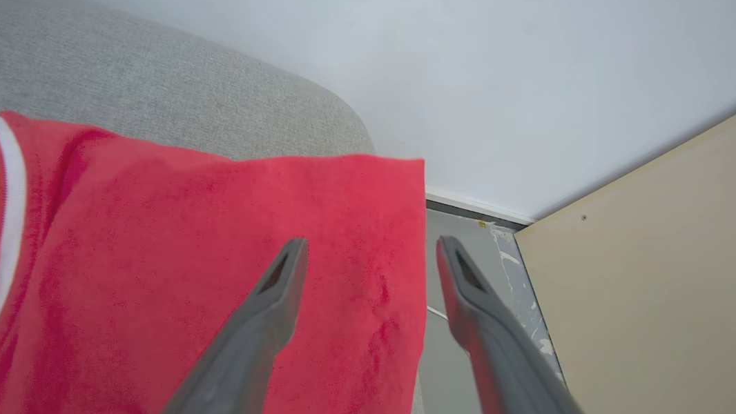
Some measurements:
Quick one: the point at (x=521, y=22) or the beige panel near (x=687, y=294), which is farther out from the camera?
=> beige panel near (x=687, y=294)
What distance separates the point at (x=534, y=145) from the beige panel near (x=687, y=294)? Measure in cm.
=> 45.2
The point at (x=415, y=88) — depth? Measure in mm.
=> 568
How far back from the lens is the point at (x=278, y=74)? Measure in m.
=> 0.360
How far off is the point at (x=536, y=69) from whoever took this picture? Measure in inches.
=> 21.8
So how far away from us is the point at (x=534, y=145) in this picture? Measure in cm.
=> 70.7
